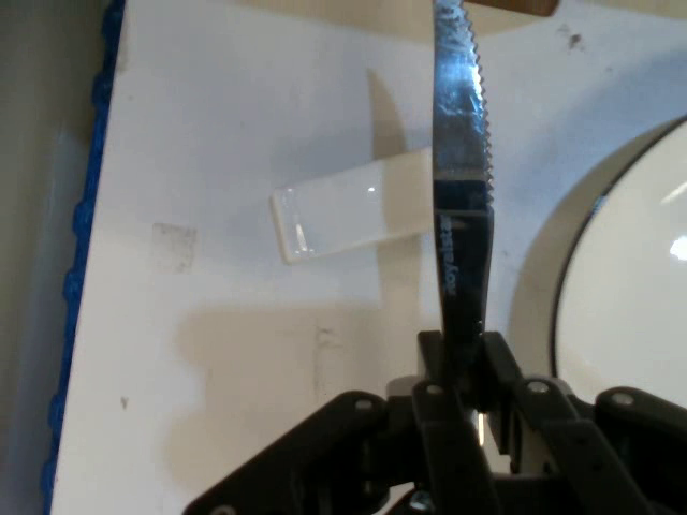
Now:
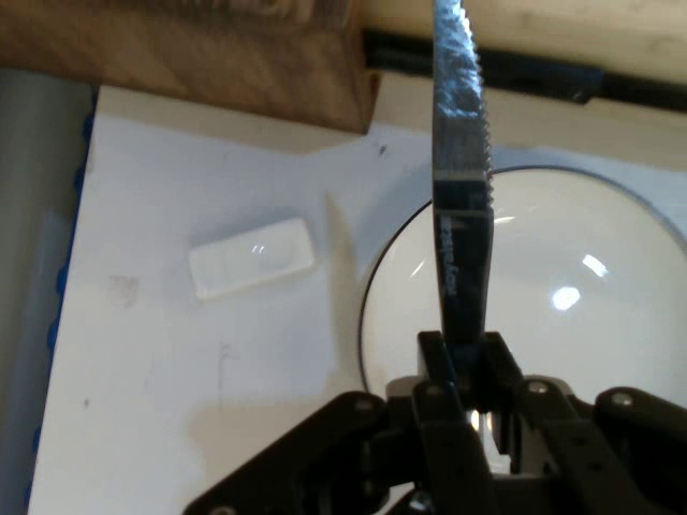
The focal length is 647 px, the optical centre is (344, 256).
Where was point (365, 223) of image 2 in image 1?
[542, 154]
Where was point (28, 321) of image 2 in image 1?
[39, 264]
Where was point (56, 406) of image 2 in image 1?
[80, 406]
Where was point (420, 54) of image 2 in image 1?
out of view
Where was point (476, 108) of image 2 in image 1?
moved
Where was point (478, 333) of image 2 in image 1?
on the gripper
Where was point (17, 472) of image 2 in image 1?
[31, 440]
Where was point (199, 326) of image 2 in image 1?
[285, 301]
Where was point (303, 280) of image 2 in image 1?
hidden
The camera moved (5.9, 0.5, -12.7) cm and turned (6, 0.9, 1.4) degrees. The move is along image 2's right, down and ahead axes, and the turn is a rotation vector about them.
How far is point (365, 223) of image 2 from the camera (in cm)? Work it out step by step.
In image 1: (542, 154)
Lens distortion: small
With the camera's turn undone = (542, 154) rotated by (-6, -0.9, -1.4) degrees = (527, 218)
Shift in x = 527 - 365 = 162 px
Pixels from centre = 527 - 344 = 183 px
Depth = (focal length * move right - pixels from centre * move ahead) / shift = (647 * 5.9 - 183 * (-12.7)) / 162 = (3817.3 - (-2324.1)) / 162 = 6141.4 / 162 = 37.9 cm
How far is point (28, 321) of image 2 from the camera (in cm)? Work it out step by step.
In image 1: (39, 264)
Lens distortion: small
With the camera's turn undone = (39, 264) rotated by (-6, -0.9, -1.4) degrees = (25, 340)
Shift in y = 340 - 321 = 19 px
Pixels from centre = 340 - 256 = 84 px
Depth = (focal length * move down - pixels from centre * move ahead) / shift = (647 * 0.5 - 84 * (-12.7)) / 19 = (323.5 - (-1066.8)) / 19 = 1390.3 / 19 = 73.2 cm
